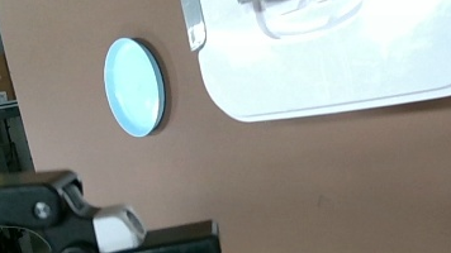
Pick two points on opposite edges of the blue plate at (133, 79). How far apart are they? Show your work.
True span: about 17.9 cm
Edge pixels: (129, 38), (139, 135)
Span in the image = sqrt((139 - 129)^2 + (135 - 38)^2) = 98 px
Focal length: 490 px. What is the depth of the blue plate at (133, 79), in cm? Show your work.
Distance = focal length * true span / span in the image = 490 * 17.9 / 98 = 89.5 cm
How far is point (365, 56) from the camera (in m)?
0.396
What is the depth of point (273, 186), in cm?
72.2
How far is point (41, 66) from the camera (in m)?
1.209
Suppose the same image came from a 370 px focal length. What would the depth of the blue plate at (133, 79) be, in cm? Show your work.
Distance = focal length * true span / span in the image = 370 * 17.9 / 98 = 67.6 cm
